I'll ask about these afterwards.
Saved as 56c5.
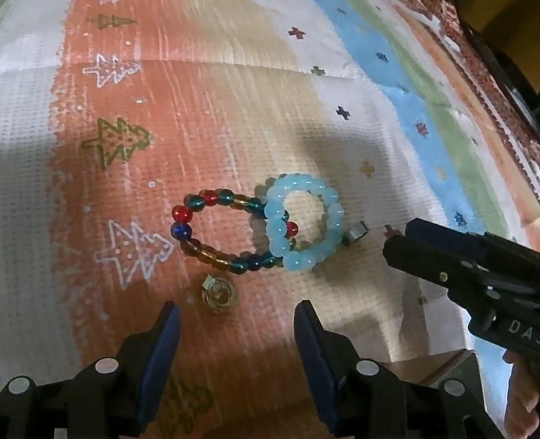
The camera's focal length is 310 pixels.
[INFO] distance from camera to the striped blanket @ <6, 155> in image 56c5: 0.126 m
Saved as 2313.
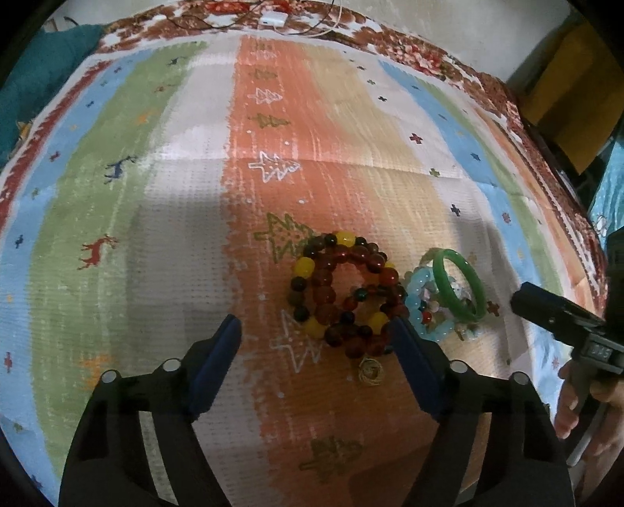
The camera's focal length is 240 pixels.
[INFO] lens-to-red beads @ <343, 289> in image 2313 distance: 0.160 m
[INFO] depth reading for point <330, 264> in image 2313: 0.158 m
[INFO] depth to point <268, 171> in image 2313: 0.186 m
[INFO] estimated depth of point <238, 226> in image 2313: 0.158 m
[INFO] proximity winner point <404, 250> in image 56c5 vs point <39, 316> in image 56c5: point <39, 316> in image 56c5
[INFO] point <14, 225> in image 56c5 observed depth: 0.117 m
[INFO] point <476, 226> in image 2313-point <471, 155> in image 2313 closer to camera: point <476, 226> in image 2313
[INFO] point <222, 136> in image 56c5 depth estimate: 0.198 m
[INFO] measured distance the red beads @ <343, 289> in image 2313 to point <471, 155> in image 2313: 0.358 m
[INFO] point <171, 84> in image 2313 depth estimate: 0.212 m
